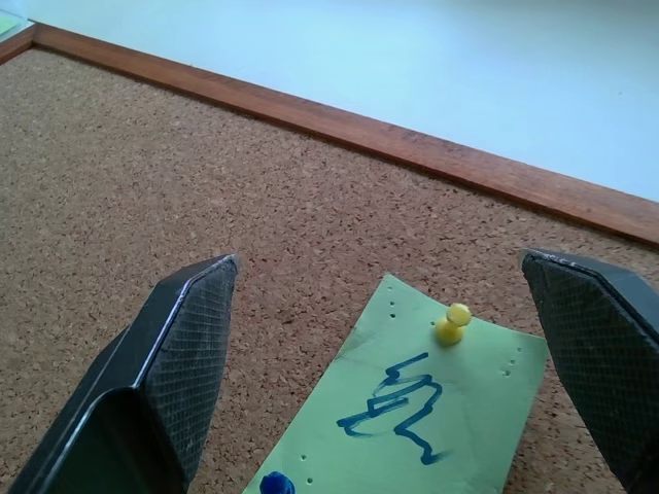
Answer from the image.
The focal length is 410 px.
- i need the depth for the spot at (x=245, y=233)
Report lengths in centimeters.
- 15 centimeters
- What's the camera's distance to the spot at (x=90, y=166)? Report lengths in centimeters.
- 17 centimeters
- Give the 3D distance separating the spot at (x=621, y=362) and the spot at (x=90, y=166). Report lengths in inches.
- 8 inches
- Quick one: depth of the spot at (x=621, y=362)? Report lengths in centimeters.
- 7 centimeters
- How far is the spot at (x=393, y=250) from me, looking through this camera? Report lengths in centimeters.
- 14 centimeters
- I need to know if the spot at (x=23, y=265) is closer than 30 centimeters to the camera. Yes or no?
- yes
